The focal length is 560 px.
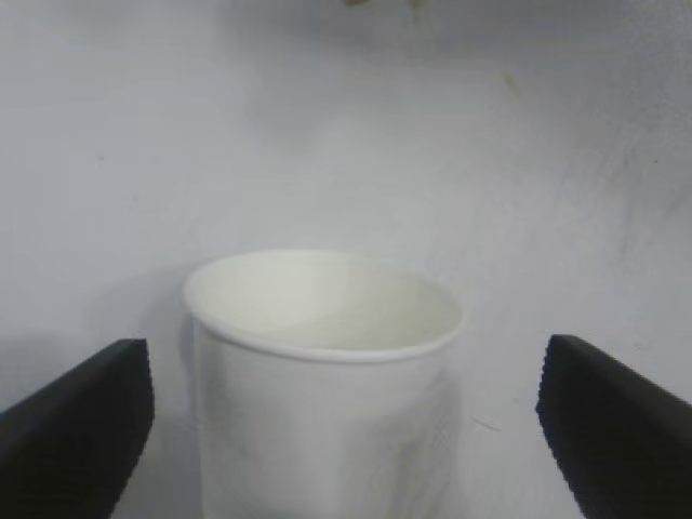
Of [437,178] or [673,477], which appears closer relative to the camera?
[673,477]

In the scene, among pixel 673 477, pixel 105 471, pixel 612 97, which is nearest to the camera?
pixel 673 477

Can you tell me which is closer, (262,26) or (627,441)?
(627,441)

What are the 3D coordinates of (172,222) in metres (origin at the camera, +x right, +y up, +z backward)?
(-0.051, 0.007, -0.159)

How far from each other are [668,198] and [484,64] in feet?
0.200

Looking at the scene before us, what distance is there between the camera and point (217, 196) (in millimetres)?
158

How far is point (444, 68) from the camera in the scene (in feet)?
0.494

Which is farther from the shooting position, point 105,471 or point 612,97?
point 612,97

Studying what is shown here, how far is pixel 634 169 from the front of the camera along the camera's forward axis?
15.1 centimetres

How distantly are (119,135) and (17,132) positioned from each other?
0.029 meters

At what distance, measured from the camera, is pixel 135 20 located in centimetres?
15.4

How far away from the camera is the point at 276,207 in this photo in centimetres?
15.7

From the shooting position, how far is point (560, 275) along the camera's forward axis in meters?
0.155

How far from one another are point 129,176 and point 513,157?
10.7 cm

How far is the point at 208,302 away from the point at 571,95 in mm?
114

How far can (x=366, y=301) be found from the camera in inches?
6.26

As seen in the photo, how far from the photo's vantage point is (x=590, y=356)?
0.353 ft

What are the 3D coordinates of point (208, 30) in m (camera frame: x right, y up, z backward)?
(-0.039, 0.058, -0.153)

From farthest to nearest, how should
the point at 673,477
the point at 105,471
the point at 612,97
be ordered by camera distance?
the point at 612,97
the point at 105,471
the point at 673,477

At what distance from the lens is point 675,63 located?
147mm

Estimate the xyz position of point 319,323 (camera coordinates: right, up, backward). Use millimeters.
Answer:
(-10, -23, -161)

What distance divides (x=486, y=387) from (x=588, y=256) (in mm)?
46

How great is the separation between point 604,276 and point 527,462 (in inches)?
2.26
